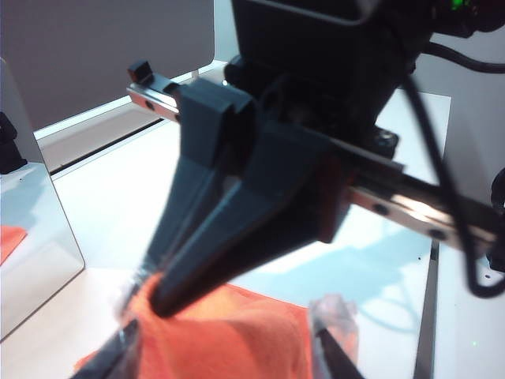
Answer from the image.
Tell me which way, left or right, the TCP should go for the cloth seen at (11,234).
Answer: Aligning the TCP with the cloth seen at (11,234) requires a shift to the left.
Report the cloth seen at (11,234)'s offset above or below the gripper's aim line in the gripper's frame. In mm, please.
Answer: The up/down offset of the cloth seen at (11,234) from the tool axis, in gripper coordinates, is 110 millimetres down.
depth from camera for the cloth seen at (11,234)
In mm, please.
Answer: From the viewpoint of this photo, the cloth seen at (11,234) is 320 millimetres away.
